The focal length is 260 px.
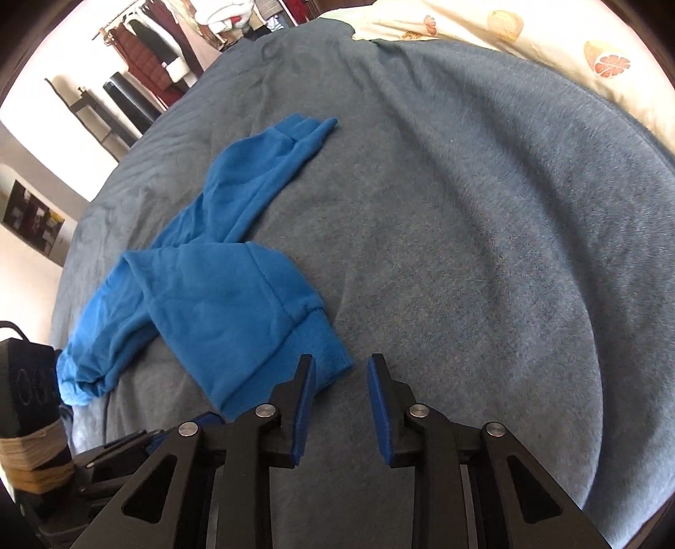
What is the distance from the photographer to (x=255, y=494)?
0.145 feet

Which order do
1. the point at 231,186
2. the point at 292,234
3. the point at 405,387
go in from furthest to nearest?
the point at 231,186, the point at 292,234, the point at 405,387

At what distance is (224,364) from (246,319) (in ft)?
0.106

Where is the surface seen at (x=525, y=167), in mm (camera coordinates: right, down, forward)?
(117, -78, 121)

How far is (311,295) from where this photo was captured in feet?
0.497

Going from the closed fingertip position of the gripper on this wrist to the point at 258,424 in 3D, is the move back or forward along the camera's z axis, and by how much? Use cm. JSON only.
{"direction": "back", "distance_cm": 6.0}

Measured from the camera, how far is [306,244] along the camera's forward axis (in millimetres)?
176

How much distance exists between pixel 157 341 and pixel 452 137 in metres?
0.307

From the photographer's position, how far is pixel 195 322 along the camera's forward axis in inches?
6.43

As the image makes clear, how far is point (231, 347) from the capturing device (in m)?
0.148

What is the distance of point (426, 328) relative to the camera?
0.126 meters

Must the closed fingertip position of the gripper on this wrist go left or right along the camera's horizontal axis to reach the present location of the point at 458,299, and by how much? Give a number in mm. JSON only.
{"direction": "right", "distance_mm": 58}

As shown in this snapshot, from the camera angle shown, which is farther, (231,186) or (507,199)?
(231,186)

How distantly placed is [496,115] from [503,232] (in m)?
0.101

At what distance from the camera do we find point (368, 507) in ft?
0.334

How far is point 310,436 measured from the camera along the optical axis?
0.129 metres

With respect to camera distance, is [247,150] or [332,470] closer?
[332,470]

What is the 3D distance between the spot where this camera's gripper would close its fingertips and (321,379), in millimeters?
16

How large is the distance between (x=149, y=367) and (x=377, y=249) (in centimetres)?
23.8

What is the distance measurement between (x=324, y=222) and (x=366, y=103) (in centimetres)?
15.9

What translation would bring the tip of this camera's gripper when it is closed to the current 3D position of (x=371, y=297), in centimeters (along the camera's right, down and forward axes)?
(1.6, -3.3, 1.5)

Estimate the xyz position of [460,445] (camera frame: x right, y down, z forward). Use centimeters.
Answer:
(3.7, 4.7, 6.4)

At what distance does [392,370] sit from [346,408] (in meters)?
0.032

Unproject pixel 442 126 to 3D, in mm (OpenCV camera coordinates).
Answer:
(76, -124, 157)

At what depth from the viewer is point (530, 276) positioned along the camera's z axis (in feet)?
0.345

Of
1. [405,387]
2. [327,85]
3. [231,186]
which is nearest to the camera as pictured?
[405,387]

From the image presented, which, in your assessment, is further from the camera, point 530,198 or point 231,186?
point 231,186
